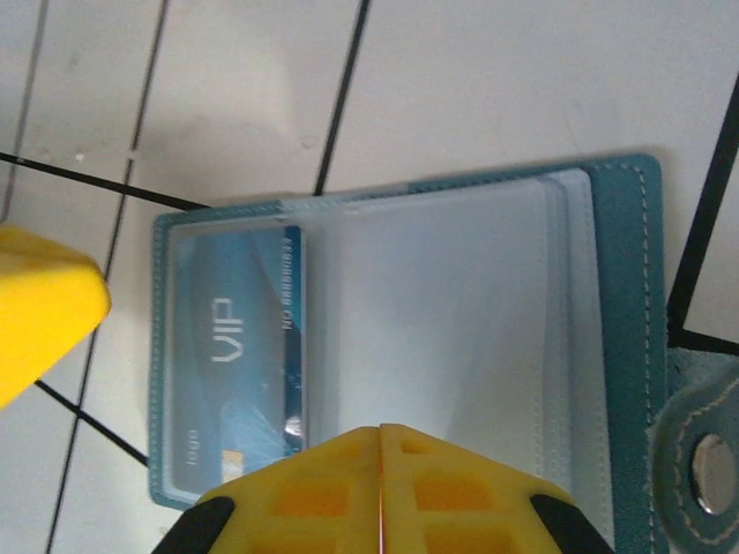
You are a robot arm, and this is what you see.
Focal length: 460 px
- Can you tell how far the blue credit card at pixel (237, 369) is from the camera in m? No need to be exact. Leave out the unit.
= 0.14
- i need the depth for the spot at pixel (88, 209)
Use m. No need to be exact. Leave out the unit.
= 0.20
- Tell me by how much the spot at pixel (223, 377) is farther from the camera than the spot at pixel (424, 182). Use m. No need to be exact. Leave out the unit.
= 0.02
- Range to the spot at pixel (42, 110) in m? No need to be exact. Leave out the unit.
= 0.23
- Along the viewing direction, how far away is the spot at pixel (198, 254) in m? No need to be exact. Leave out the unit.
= 0.16
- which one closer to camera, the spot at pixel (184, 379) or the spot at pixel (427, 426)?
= spot at pixel (427, 426)
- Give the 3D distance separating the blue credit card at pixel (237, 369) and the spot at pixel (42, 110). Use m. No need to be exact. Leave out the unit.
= 0.19
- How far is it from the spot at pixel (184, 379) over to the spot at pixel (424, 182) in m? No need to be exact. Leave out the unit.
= 0.10
